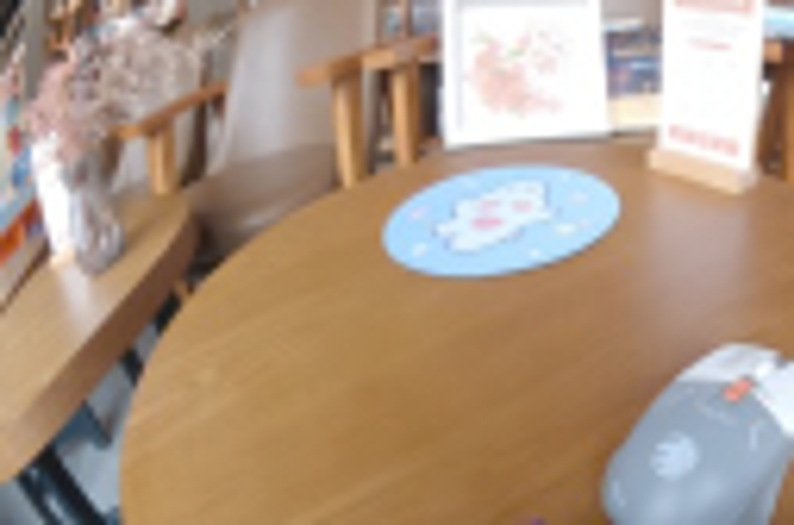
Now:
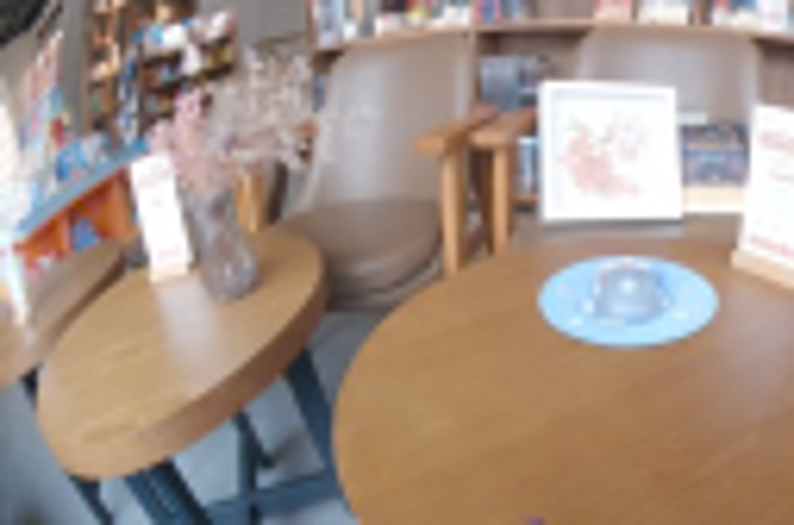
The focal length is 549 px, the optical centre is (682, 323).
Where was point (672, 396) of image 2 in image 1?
[528, 344]
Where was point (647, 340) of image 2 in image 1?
[510, 265]
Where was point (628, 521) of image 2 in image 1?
out of view
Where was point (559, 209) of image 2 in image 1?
[465, 132]
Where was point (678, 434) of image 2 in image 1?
[525, 404]
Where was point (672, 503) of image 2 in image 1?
out of view
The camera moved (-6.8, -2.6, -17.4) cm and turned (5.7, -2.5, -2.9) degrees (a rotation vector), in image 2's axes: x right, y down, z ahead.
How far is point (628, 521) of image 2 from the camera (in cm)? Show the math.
In image 1: out of view, so can't triangulate
Estimated depth: about 36.1 cm
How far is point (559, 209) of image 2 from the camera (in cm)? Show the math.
In image 1: (465, 132)
Lens distortion: too large to triangulate
Estimated depth: about 102.7 cm
